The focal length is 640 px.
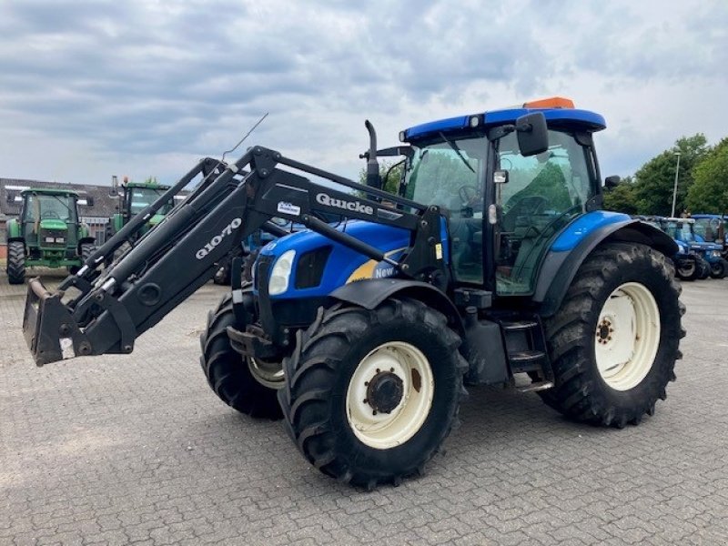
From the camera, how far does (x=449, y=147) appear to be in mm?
5176

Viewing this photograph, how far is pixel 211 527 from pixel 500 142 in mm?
3373

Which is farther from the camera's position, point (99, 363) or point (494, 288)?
point (99, 363)

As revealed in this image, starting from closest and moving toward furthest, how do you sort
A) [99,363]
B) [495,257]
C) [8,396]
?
[495,257] → [8,396] → [99,363]

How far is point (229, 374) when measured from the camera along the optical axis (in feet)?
16.7

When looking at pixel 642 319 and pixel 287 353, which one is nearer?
pixel 287 353

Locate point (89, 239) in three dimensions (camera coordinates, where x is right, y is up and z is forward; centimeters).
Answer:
(-724, 88, 1678)

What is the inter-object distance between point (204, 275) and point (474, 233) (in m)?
2.12

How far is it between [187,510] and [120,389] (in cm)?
301

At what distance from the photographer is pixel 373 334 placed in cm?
389

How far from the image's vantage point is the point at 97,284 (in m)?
3.96

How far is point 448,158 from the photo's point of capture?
5203 millimetres

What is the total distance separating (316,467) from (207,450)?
1.19 m

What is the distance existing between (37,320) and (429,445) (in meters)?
2.52

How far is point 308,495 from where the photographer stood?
3.87 meters

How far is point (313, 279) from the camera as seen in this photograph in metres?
4.44

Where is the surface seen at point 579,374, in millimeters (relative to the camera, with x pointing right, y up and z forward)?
(1625, -766, 4805)

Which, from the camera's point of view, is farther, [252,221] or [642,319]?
[642,319]

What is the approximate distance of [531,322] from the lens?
16.5 feet

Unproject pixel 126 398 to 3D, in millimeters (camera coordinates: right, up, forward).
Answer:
(-2254, -1190, 6051)

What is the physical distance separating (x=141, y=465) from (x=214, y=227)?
5.75ft

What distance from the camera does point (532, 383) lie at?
16.1ft

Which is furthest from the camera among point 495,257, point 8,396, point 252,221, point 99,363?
point 99,363
